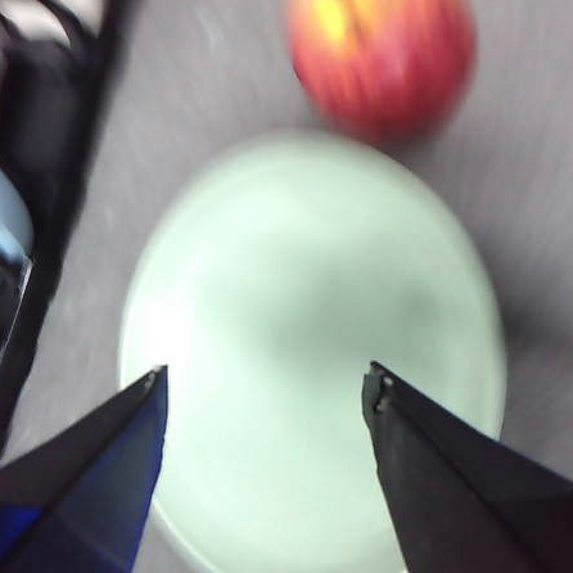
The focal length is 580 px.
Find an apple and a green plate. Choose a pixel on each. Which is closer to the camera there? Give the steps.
Apple: pixel (379, 26), depth ≈ 21.1 cm
Green plate: pixel (307, 261), depth ≈ 29.2 cm
Comparison: 21.1 < 29.2
Closer to the camera: apple
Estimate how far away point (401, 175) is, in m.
0.269
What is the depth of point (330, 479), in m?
0.268
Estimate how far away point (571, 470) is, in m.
0.220
